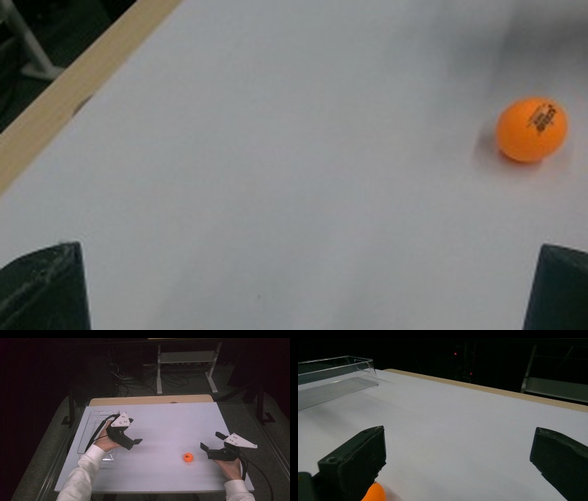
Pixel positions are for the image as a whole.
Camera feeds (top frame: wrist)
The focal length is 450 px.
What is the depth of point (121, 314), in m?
0.285
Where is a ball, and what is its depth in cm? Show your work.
Location: (533, 128)
Edge pixels: (531, 97), (531, 163)
Apparent span = 163 - 97 = 66 px
Physical span ≈ 4.0 cm
Depth = focal length · physical span / apparent span = 450 · 4.0 / 66 = 27.3 cm
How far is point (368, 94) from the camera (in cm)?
36.5
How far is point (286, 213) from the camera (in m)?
0.309
